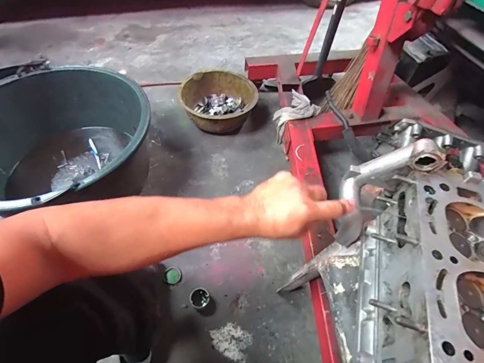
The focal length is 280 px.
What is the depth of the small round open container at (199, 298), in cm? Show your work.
Edges: (199, 287), (199, 309)
True span ≈ 6.2 cm
Span in the image = 309 - 287 = 22 px
Distance from the camera = focal length · true span / span in the image = 280 · 6.2 / 22 = 78.9 cm
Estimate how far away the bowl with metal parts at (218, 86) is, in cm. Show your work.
Edges: (178, 96), (259, 96)
True span ≈ 33.8 cm
Span in the image = 259 - 178 = 81 px
Distance from the camera = focal length · true span / span in the image = 280 · 33.8 / 81 = 116.8 cm
